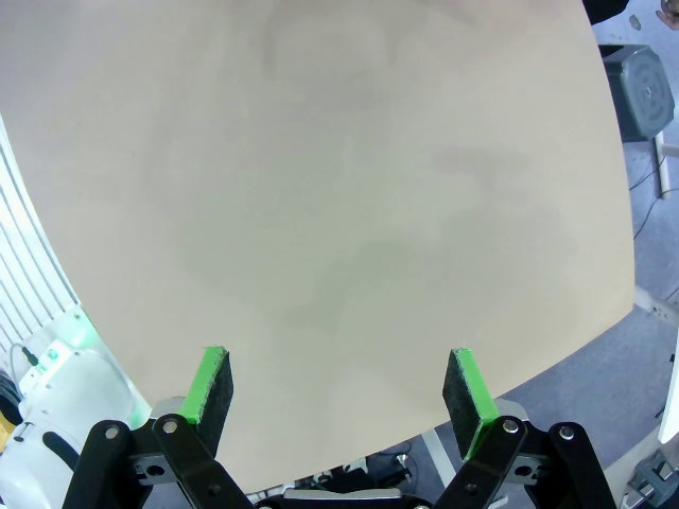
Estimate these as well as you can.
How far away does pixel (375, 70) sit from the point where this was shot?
approximately 28.9 centimetres
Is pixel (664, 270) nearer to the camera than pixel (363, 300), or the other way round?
pixel (363, 300)
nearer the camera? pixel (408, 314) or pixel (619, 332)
pixel (408, 314)
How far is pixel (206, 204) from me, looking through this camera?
approximately 30.3 centimetres
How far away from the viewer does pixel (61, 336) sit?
approximately 44.3 centimetres
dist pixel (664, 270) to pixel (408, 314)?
approximately 201.8 centimetres
